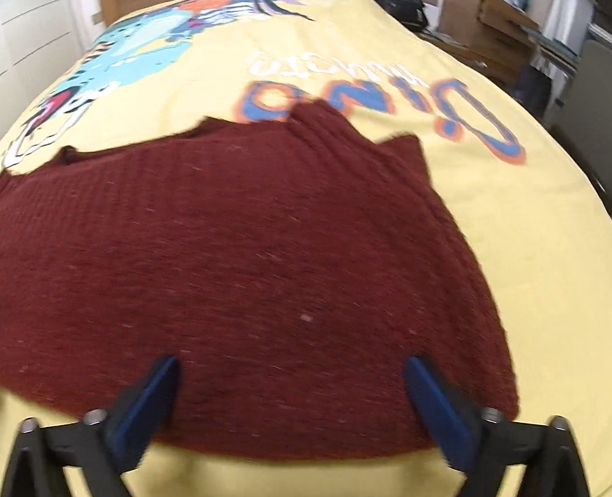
Q1. Please tell me the depth of pixel (499, 196) as seen from the camera.
A1. 20.3 centimetres

Q2. How much distance separates the camera from pixel (392, 211)?
A2. 14.3 centimetres

Q3. What distance is there between pixel (392, 211) and pixel (152, 129)?
A3. 25.3 centimetres

Q4. Pixel (100, 320) closer than pixel (152, 129)? Return a boolean.
A4. True

Q5. Judging from the image, how far is pixel (499, 196) from pixel (138, 130)?
A5. 36.2 centimetres

